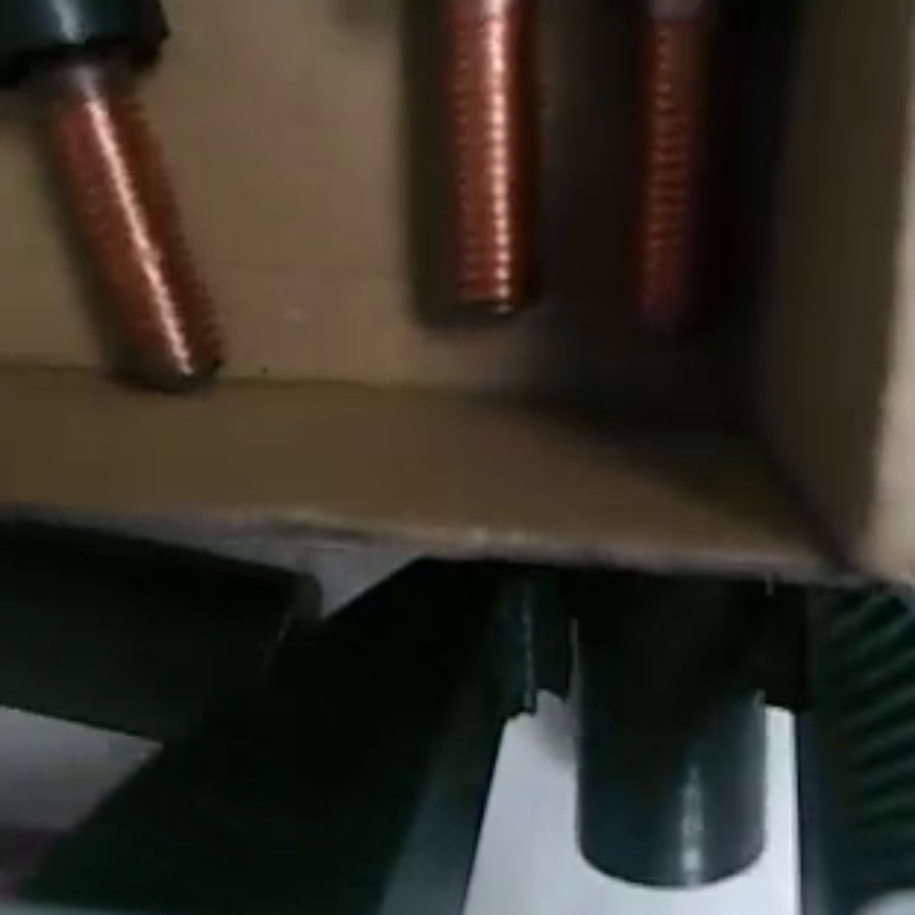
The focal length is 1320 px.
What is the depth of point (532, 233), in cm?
11.7
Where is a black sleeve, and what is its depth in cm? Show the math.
Location: (670, 784)
Opposite edges: (579, 731), (767, 734)
Size in pixels = √((767 − 579)² + (734 − 731)²) = 188 px
Physical size ≈ 1.7 cm
Depth = focal length × physical size ÷ size in pixels = 1320 × 1.7 ÷ 188 = 11.9 cm
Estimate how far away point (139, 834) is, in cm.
8.5
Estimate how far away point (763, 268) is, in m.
0.12
